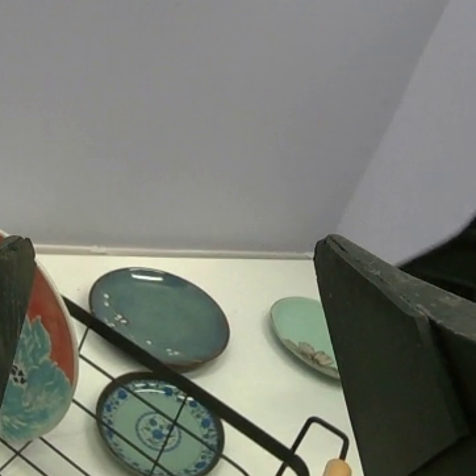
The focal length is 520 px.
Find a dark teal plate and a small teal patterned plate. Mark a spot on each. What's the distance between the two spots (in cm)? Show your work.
Dark teal plate: at (154, 307), depth ~ 77.4 cm
Small teal patterned plate: at (130, 417), depth ~ 57.8 cm
Gap in the image plane ~ 8.1 cm
Depth gap = 77.4 - 57.8 = 19.6 cm
Total distance = sqrt(gap in the image plane**2 + depth gap**2) = sqrt(8.1**2 + 19.6**2) = 21.2 cm
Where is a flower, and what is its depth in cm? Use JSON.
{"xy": [37, 397], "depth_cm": 43.5}
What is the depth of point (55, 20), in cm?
68.5
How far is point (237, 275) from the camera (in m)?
0.96
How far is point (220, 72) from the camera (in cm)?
83.2
